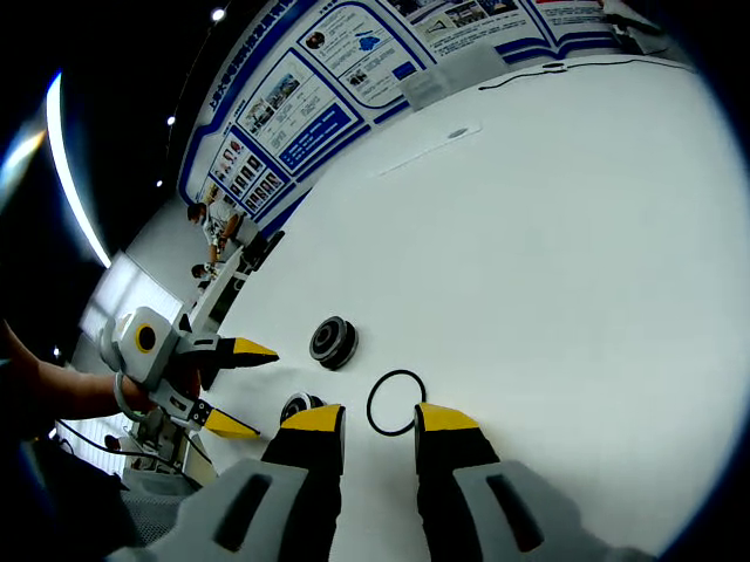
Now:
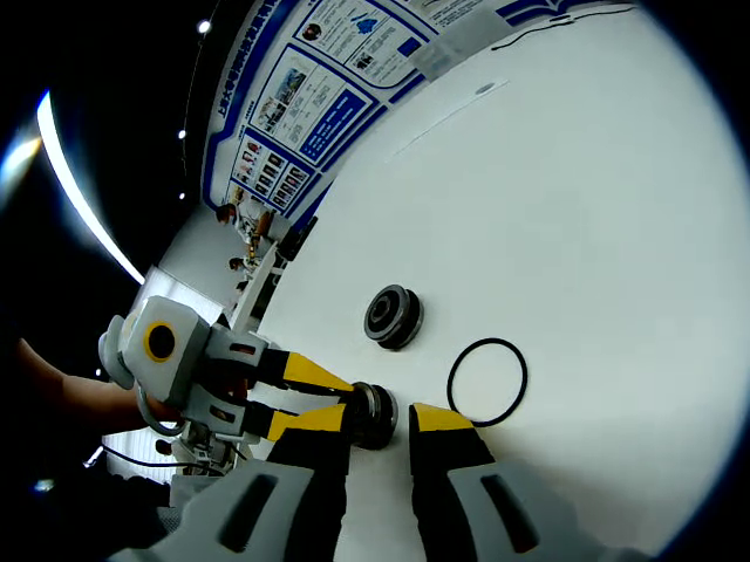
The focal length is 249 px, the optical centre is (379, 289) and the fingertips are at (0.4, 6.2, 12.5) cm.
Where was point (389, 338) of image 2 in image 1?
[328, 360]
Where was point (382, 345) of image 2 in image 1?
[322, 365]
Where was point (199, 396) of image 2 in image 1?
[165, 387]
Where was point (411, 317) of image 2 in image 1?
[347, 345]
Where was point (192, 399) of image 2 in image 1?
[160, 388]
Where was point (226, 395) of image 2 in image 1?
[184, 391]
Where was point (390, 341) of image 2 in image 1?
[329, 362]
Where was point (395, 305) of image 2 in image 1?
[335, 333]
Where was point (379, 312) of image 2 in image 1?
[322, 337]
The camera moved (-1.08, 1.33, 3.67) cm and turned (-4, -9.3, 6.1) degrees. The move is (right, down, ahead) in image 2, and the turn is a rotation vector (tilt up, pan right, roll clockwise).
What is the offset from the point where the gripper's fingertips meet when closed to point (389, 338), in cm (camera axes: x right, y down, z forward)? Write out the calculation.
Same point in image 1: (328, 360)
Lens distortion: too large to triangulate
Estimated depth ≈ 15.5 cm
Right of the camera = (x − centre x) × depth / focal length = (389 − 379) × 15.5 / 249 = 0.6 cm
Down from the camera = (y − centre y) × depth / focal length = (338 − 289) × 15.5 / 249 = 3.1 cm
From the fingertips = (right, down, depth) − fingertips = (0.6, 3.1, 15.5) − (0.4, 6.2, 12.5) = (0.2, -3.1, 3.0) cm
Between the fingers? no
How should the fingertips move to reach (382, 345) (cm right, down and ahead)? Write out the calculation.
Same point in image 1: (322, 365)
Lens distortion: too large to triangulate
Estimated depth ≈ 16.6 cm
Right of the camera ≈ 0.2 cm
Down from the camera ≈ 3.9 cm
From the fingertips = (right, down, depth) − fingertips = (0.2, 3.9, 16.6) − (0.4, 6.2, 12.5) = (-0.2, -2.3, 4.1) cm
Between the fingers? no
